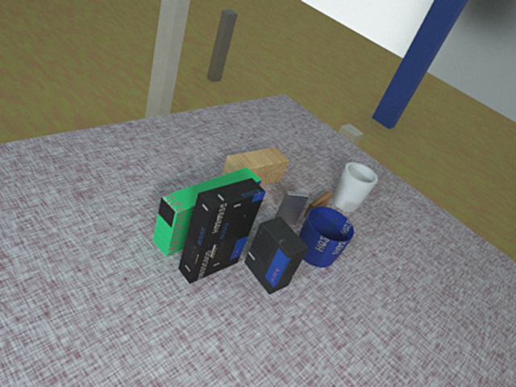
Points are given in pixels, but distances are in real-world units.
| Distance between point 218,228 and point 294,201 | 16 cm |
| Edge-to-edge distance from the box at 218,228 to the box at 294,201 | 9 cm |
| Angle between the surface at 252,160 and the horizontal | 0 degrees |
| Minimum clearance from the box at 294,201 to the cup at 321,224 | 2 cm |
